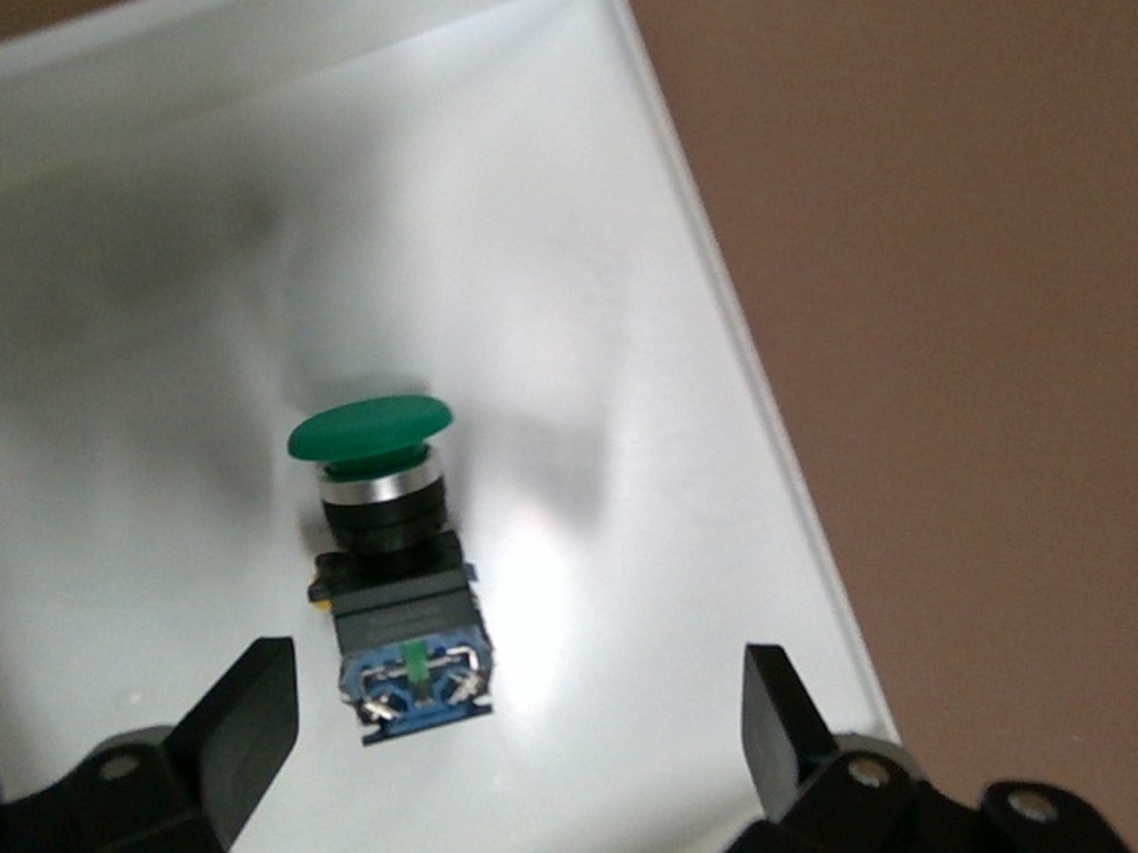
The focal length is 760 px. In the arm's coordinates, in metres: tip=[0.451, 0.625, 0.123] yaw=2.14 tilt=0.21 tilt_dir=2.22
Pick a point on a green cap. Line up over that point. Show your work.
Green cap: at (372, 439)
Going straight down, the gripper lands at: (486, 541)
Error right in the image ≈ -0.033 m
Error up in the image ≈ 0.040 m
Image right, in the arm's axes = (cos(yaw), sin(yaw)) = (cos(2.14), sin(2.14)) = (-0.539, 0.842)
Image up, in the arm's axes = (-sin(yaw), cos(yaw)) = (-0.842, -0.539)
Move = error right × image right + error up × image up = -0.033 × (-0.539, 0.842) + 0.040 × (-0.842, -0.539) = (-0.016, -0.049) m
Target = tip + move = (0.451, 0.625) + (-0.016, -0.049) = (0.435, 0.576) m
Distance to move = √((-0.016)² + (-0.049)²) = 0.052 m
Lined up to begin with (within 0.02 m)? 0.052 ≥ 0.02, so no
